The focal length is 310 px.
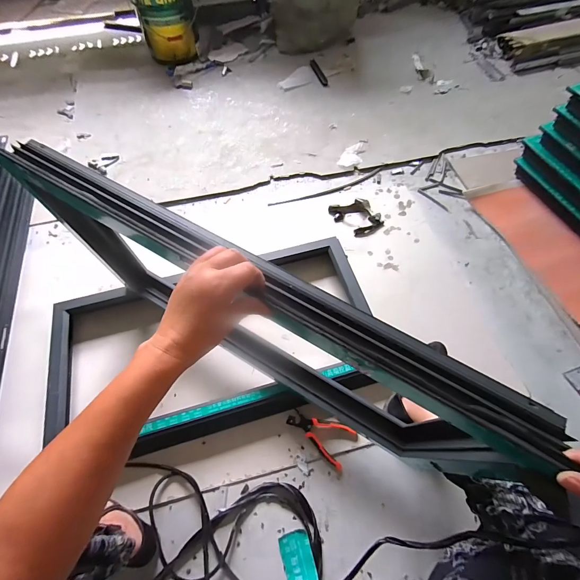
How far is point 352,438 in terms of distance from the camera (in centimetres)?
76.9

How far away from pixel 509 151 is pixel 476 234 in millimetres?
410

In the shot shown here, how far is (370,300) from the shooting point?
3.220 feet

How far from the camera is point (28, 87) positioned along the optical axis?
1564mm

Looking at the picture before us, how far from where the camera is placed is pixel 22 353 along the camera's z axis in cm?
89.8

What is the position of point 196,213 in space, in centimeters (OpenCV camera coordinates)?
(-34.5, -28.2, 113.9)

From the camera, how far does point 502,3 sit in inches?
68.84

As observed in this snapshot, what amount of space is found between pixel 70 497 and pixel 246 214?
1.019m

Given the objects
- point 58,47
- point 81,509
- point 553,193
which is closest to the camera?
point 81,509

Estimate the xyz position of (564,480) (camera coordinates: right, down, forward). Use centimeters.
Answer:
(23.3, 16.2, 26.3)

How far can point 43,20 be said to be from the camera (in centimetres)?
188.6

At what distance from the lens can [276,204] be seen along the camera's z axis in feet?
3.856

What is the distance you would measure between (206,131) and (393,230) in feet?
3.031

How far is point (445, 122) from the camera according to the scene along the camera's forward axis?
1.480 m

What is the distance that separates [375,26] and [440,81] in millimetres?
590

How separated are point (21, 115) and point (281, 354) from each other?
1.677m

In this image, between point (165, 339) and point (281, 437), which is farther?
point (281, 437)

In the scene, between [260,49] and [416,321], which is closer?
[416,321]

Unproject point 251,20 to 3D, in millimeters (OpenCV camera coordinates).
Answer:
(-227, -1588, 1824)

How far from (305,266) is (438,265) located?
0.454 metres

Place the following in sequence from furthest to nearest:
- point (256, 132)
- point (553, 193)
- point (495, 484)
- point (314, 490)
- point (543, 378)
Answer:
point (256, 132) > point (553, 193) > point (543, 378) > point (314, 490) > point (495, 484)

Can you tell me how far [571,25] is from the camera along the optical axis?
1742 millimetres

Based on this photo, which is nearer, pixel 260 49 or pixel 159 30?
pixel 159 30
